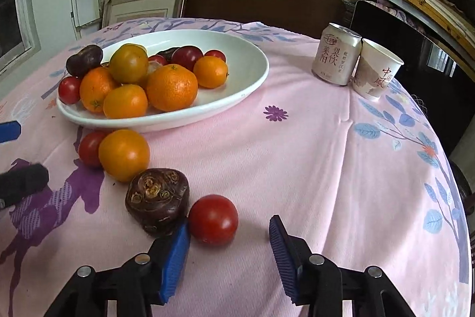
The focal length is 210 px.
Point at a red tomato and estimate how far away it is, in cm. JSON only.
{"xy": [213, 217], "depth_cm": 10.8}
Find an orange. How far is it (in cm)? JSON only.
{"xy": [172, 86], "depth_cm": 15.4}
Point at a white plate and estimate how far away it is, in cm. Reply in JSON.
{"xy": [248, 66], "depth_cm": 22.5}
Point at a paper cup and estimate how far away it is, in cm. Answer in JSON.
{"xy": [378, 66], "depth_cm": 20.6}
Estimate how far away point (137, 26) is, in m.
0.398
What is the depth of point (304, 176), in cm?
15.7
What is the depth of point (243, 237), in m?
0.125
